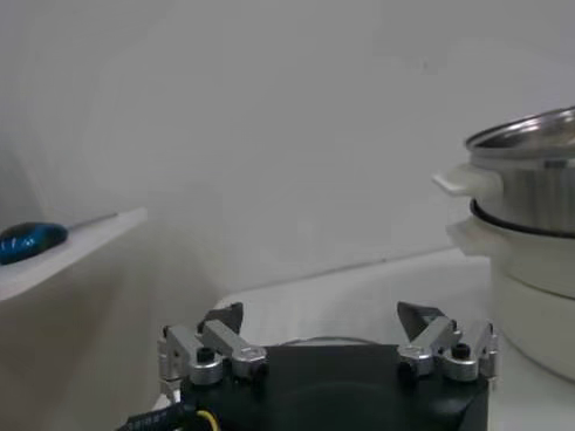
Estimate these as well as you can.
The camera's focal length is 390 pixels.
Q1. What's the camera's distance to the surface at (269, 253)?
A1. about 74.7 centimeters

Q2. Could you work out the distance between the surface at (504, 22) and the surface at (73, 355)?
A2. about 105.0 centimeters

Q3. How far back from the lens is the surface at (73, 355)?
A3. about 84.6 centimeters

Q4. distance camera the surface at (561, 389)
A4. about 33.0 centimeters

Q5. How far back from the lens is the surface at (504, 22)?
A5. about 61.2 centimeters

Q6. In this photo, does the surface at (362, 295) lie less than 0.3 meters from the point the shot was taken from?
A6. no

